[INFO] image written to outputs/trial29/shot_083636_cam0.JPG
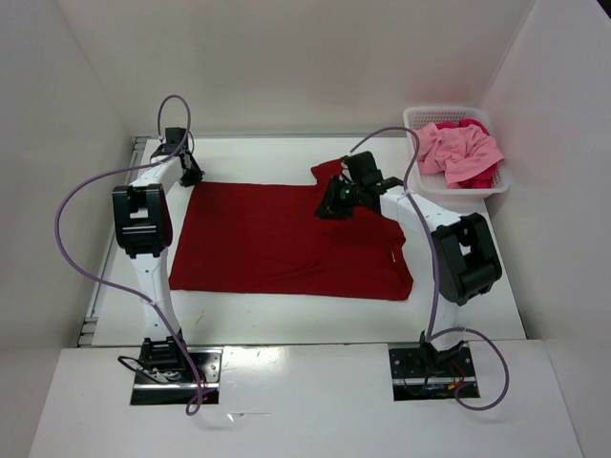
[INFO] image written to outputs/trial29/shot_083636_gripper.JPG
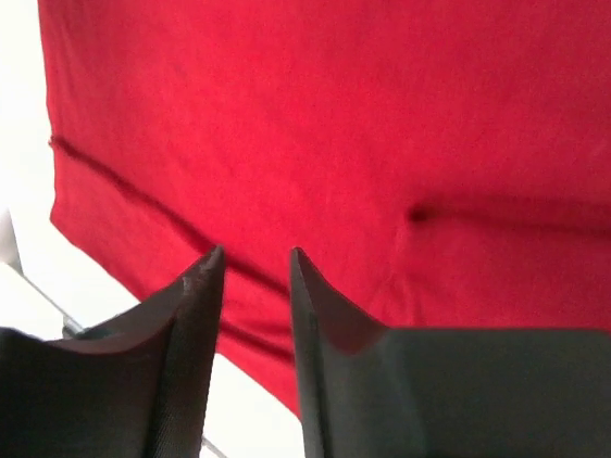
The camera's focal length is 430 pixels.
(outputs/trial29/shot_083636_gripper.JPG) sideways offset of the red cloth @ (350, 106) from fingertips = 4.8 centimetres to the right.
